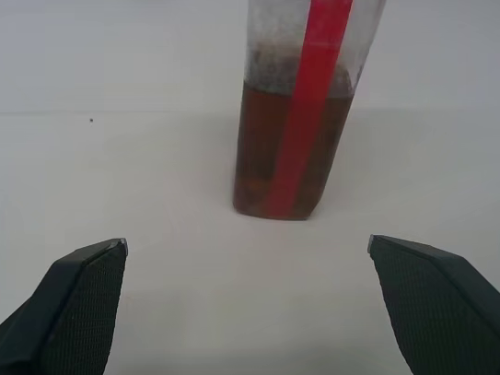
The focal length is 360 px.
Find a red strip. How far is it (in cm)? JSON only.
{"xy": [329, 8], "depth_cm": 11.3}
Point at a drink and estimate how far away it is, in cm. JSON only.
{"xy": [265, 110], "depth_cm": 13.8}
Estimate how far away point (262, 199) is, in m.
0.168
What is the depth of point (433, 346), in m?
0.074
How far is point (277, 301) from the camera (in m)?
0.141
